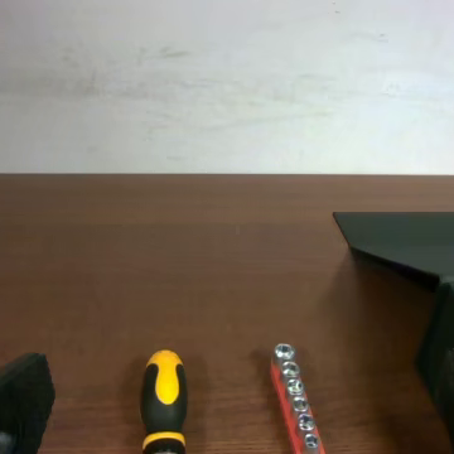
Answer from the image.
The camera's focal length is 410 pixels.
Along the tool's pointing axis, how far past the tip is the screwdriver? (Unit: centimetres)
11.0 cm
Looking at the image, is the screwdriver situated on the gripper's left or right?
Left
